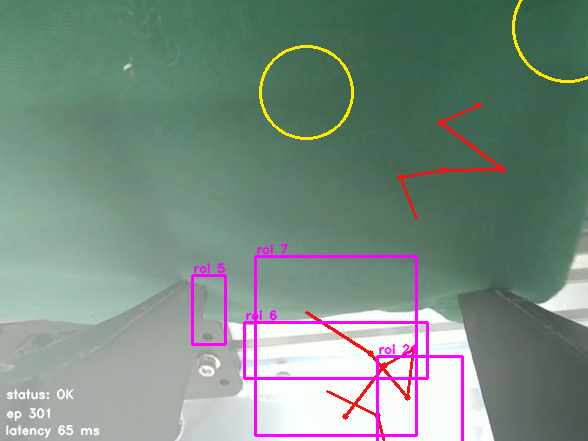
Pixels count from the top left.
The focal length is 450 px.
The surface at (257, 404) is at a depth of 11.2 in.
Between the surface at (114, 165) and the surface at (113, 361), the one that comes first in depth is the surface at (113, 361).
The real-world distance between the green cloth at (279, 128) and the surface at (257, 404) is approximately 8.8 in.
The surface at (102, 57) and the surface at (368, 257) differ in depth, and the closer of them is the surface at (102, 57).
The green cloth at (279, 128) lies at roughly 4.5 in from the camera.
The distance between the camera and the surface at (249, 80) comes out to 4.2 in.
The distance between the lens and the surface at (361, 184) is 4.8 in.
